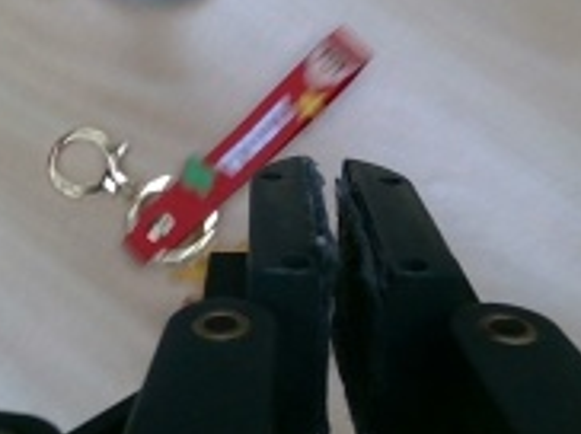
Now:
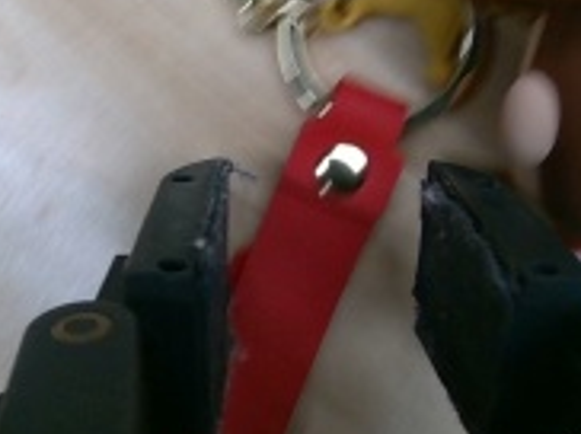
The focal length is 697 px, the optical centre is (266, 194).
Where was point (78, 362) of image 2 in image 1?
on the gripper
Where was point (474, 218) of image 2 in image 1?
on the gripper
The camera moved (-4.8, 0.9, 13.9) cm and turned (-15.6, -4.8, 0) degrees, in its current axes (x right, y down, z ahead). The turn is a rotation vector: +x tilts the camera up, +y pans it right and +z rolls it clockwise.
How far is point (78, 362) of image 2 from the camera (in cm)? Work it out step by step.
Same point in image 1: it moves with the camera, so can't triangulate
Depth ≈ 6.5 cm
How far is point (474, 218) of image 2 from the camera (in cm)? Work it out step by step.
Same point in image 1: it moves with the camera, so can't triangulate
Depth ≈ 8.3 cm
